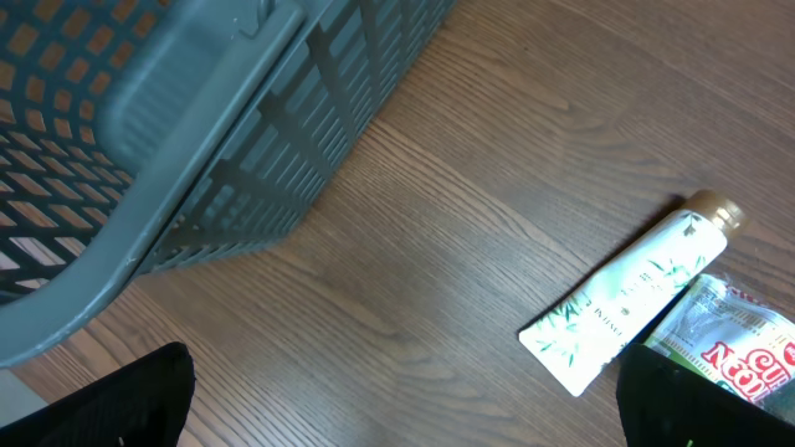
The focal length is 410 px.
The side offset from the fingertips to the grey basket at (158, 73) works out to 24.3 centimetres to the left.
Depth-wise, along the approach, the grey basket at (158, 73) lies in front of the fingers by 35.8 centimetres.
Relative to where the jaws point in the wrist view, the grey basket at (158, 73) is 3.1 centimetres up.
